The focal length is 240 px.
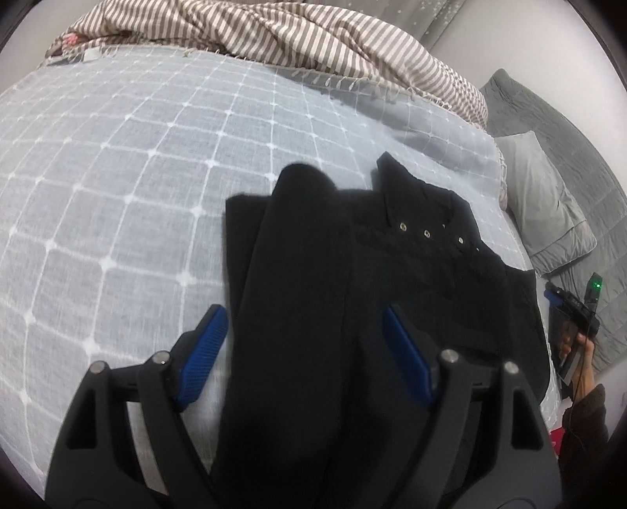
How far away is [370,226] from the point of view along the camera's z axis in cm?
23.3

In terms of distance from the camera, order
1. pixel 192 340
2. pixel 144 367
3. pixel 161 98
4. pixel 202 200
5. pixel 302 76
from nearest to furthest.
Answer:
pixel 144 367, pixel 192 340, pixel 202 200, pixel 161 98, pixel 302 76

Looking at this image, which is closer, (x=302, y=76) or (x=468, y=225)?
(x=468, y=225)

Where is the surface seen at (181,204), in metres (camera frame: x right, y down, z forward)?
(-0.107, -0.036, 0.181)

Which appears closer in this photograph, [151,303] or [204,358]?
[204,358]

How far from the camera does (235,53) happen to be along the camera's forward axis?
0.366 metres

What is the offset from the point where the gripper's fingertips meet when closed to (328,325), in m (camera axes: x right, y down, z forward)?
(0.014, 0.013, 0.009)

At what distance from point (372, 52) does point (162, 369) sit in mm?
619

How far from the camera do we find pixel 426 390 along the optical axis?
0.062 m

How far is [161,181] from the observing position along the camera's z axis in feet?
0.603

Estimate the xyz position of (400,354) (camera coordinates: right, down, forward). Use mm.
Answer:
(41, 47, 91)

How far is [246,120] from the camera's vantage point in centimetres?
29.3

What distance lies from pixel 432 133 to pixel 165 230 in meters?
0.586

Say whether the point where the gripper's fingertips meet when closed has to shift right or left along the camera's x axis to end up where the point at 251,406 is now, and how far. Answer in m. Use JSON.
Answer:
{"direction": "left", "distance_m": 0.027}

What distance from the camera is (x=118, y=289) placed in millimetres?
122

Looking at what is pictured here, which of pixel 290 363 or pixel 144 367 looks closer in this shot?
pixel 144 367

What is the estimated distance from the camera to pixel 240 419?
9.0 cm

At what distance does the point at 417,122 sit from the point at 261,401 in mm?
589

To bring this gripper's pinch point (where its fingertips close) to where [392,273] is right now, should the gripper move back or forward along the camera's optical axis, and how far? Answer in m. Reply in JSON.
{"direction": "forward", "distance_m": 0.078}

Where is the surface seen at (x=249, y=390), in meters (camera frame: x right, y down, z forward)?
(-0.029, 0.071, 0.100)

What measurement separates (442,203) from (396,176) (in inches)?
3.92

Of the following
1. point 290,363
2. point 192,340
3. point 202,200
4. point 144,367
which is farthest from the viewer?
point 202,200

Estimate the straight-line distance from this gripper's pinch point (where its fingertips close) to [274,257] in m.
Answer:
0.039

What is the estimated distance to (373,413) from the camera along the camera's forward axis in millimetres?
124

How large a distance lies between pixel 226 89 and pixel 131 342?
0.398 m

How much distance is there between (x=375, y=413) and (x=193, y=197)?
221 millimetres

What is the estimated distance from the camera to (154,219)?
162mm
